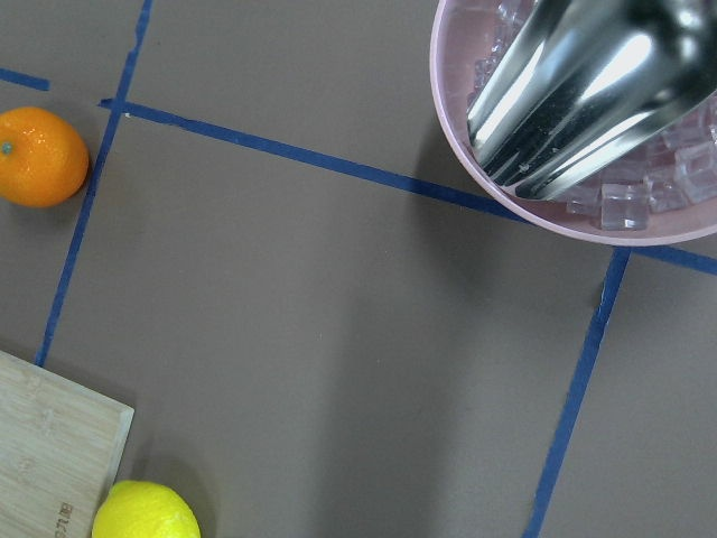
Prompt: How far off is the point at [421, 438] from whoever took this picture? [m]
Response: ~0.37 metres

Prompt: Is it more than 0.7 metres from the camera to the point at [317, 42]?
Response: nope

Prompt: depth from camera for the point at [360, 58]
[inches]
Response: ~15 inches

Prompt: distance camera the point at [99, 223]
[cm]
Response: ~43 centimetres

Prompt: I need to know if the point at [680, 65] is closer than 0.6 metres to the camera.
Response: yep

